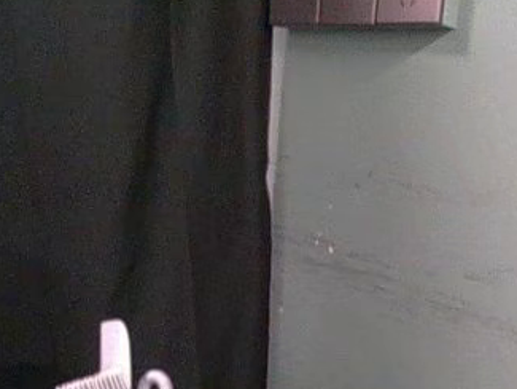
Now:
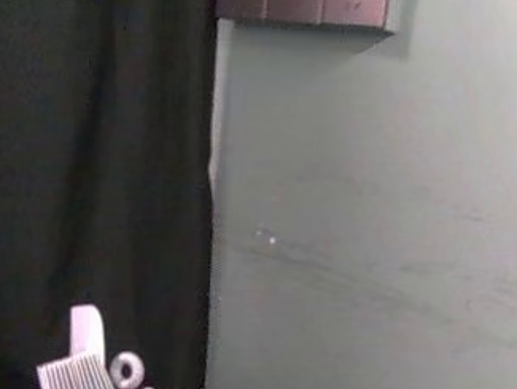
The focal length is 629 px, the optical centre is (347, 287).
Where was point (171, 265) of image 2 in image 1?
[229, 277]
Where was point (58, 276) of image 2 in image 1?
[121, 285]
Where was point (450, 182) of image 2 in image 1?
[516, 183]
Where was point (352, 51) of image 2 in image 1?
[409, 51]
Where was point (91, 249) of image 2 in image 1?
[151, 262]
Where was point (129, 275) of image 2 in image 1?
[189, 287]
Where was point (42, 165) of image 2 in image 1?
[101, 179]
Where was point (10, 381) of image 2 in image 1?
out of view
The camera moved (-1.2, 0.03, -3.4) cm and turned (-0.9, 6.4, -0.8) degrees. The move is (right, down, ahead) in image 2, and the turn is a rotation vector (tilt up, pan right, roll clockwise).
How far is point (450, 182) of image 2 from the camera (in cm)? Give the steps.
Same point in image 1: (516, 183)
Lens distortion: small
Without the rotation = (516, 183) rotated by (0.9, -6.4, 0.8) degrees = (444, 177)
Disparity in x = 444 - 450 = -6 px, too small to triangulate
Estimated depth ≈ 75.9 cm
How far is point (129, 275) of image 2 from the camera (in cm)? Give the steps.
Same point in image 1: (189, 287)
Lens distortion: small
Without the rotation = (189, 287) rotated by (0.9, -6.4, 0.8) degrees = (112, 274)
Disparity in x = 112 - 129 = -17 px
Pixels from centre = 112 - 347 = -235 px
Depth = (focal length × move right - pixels from centre × move ahead) / disparity = (629 × (-1.2) - (-235) × (-3.4)) / (-17) = (-754.8 - 799) / (-17) = -1553.8 / (-17) = 91.4 cm
